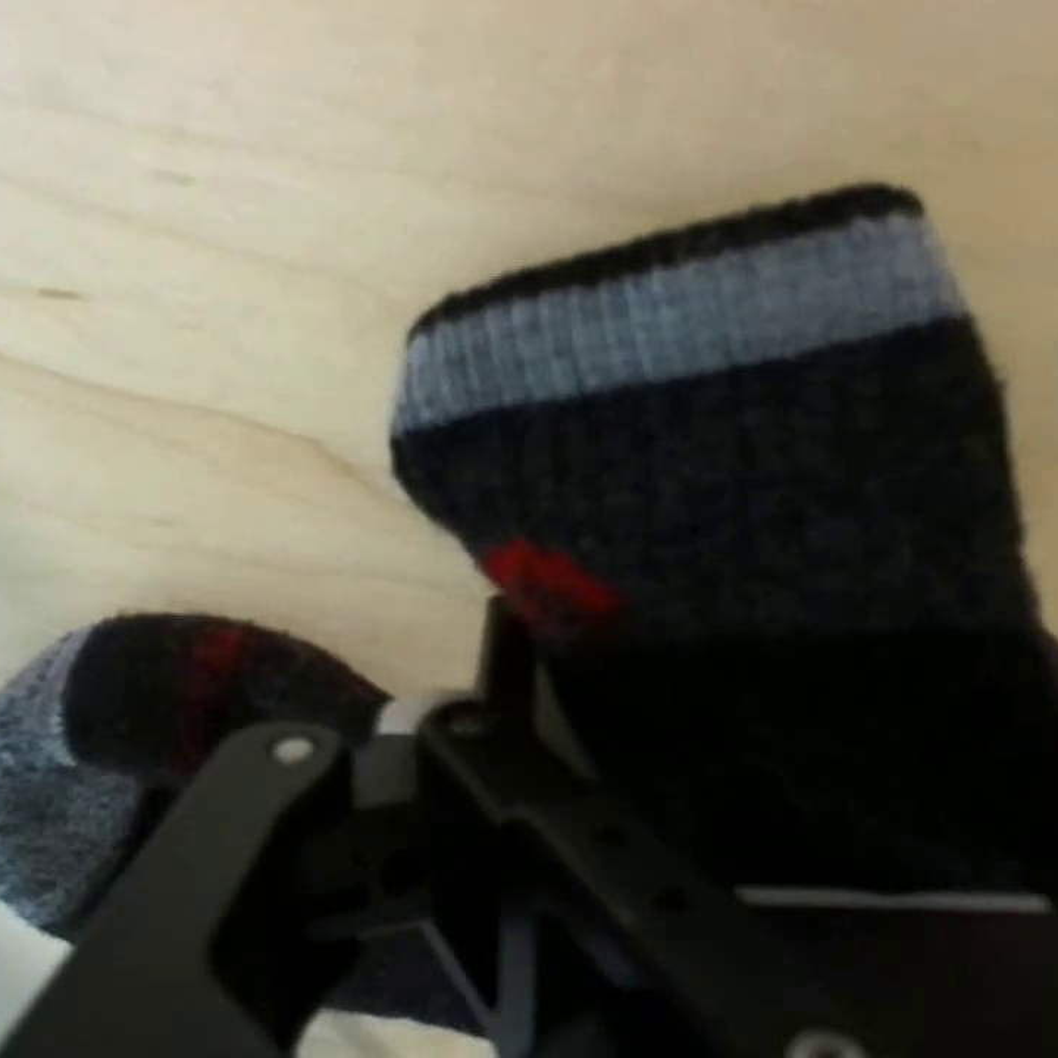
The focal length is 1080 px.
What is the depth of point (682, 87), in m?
0.139
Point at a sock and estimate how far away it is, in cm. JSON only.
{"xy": [698, 445], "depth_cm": 11.9}
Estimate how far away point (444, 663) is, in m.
0.184
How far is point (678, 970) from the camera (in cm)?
7.7
